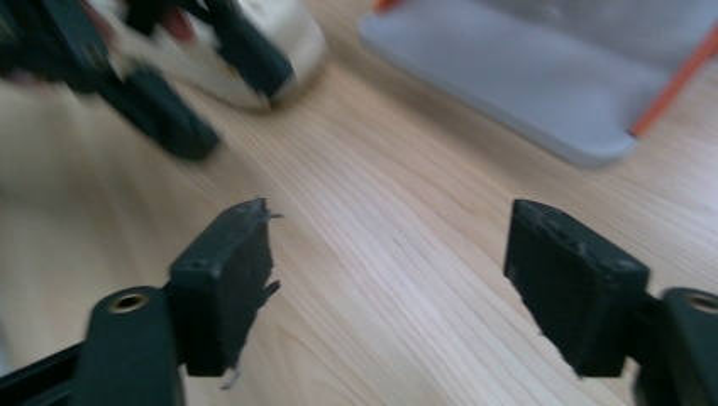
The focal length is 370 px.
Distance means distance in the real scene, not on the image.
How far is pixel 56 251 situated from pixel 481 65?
325mm

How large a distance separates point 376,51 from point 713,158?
24.6cm

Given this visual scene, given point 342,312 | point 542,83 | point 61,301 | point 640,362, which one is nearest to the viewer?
point 640,362

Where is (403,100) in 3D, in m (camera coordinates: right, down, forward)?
(0.035, -0.078, 0.283)

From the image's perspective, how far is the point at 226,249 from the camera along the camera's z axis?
72mm

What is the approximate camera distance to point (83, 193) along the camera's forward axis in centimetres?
26.1

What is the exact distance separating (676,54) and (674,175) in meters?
0.107

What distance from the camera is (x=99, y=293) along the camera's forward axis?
0.707ft

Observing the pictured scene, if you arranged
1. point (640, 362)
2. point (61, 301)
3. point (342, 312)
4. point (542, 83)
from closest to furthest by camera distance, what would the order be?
1. point (640, 362)
2. point (342, 312)
3. point (61, 301)
4. point (542, 83)

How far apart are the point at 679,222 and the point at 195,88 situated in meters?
0.357

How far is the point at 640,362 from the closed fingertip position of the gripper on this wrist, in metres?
0.067

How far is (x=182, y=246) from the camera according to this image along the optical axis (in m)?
0.229

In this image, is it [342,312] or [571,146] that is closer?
[342,312]

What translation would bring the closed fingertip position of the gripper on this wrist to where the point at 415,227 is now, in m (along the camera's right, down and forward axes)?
(0.025, 0.008, 0.107)

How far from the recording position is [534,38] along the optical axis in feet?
0.972

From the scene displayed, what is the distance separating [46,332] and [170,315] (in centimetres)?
20.8

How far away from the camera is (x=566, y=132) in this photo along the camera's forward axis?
233 mm

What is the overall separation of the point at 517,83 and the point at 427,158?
90mm

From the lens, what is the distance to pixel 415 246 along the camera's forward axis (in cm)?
21.3

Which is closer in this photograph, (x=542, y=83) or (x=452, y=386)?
(x=452, y=386)

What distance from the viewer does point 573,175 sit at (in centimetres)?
23.0

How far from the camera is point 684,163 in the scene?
8.91 inches

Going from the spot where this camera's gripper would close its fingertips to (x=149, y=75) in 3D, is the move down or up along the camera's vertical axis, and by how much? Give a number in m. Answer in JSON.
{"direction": "up", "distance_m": 0.052}

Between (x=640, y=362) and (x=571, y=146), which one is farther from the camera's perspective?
(x=571, y=146)

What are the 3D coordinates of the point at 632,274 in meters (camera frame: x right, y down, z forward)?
(0.048, 0.013, 0.063)

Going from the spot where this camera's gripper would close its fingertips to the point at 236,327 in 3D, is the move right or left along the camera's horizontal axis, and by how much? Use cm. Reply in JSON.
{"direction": "left", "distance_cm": 3.3}

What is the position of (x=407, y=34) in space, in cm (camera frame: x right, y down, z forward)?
(4.2, -14.5, 31.7)
